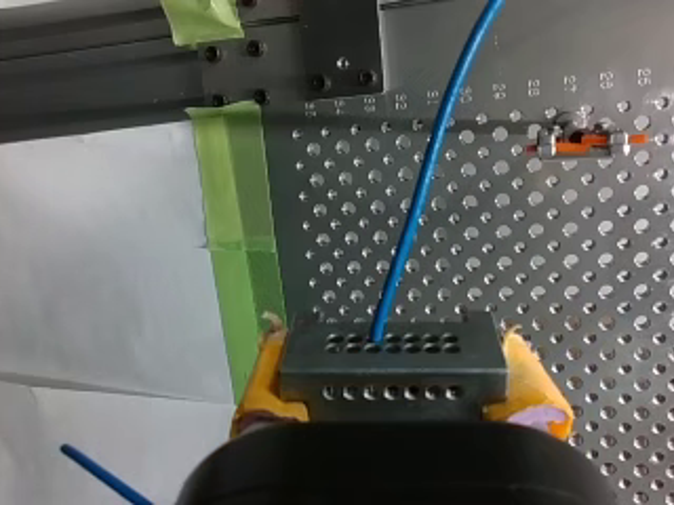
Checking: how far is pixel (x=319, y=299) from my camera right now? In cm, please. 44.0 centimetres.
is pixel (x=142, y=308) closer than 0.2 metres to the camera no
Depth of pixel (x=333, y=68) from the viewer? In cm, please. Its depth is about 39.8 centimetres.
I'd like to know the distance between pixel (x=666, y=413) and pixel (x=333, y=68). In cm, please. Just about 30.1 centimetres.
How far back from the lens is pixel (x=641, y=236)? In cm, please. Roughly 36.8 centimetres from the viewpoint.
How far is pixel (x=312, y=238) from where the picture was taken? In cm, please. Its depth is about 43.2 centimetres.
